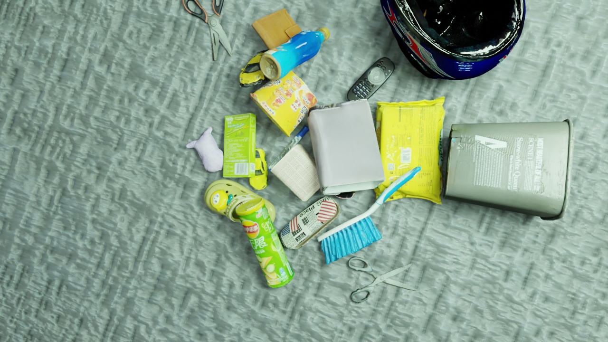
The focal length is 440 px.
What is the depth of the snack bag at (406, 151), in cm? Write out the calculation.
Opposite edges: (410, 101), (408, 198)
Actual span across the line of sight ≈ 22.4 cm
Apparent span = √((410 - 408)² + (198 - 101)²) = 97 px
Distance = focal length · actual span / apparent span = 440 · 22.4 / 97 = 101.6 cm
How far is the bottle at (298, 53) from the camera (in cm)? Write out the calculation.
Opposite edges: (261, 71), (329, 32)
Actual span across the line of sight ≈ 17.9 cm
Apparent span = √((329 - 261)² + (71 - 32)²) = 78 px
Distance = focal length · actual span / apparent span = 440 · 17.9 / 78 = 101.0 cm
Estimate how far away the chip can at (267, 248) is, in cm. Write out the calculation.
Opposite edges: (247, 201), (284, 285)
Actual span across the line of sight ≈ 21.9 cm
Apparent span = √((284 - 247)² + (285 - 201)²) = 92 px
Distance = focal length · actual span / apparent span = 440 · 21.9 / 92 = 104.7 cm
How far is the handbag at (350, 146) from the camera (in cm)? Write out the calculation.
Opposite edges: (337, 103), (353, 191)
Actual span across the line of sight ≈ 20.4 cm
Apparent span = √((353 - 337)² + (191 - 103)²) = 89 px
Distance = focal length · actual span / apparent span = 440 · 20.4 / 89 = 100.9 cm
